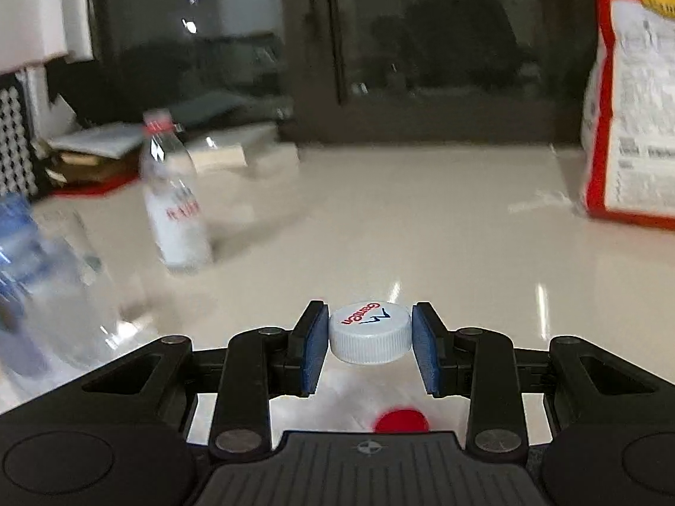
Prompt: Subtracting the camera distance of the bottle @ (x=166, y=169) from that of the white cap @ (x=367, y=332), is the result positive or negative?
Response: Negative

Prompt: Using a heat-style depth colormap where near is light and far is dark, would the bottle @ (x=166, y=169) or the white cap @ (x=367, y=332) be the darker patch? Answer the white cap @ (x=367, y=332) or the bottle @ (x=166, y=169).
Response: The bottle

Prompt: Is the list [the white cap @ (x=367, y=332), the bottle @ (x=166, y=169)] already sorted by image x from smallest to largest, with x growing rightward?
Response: No

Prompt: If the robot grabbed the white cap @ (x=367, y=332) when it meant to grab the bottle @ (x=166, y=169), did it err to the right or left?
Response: Right

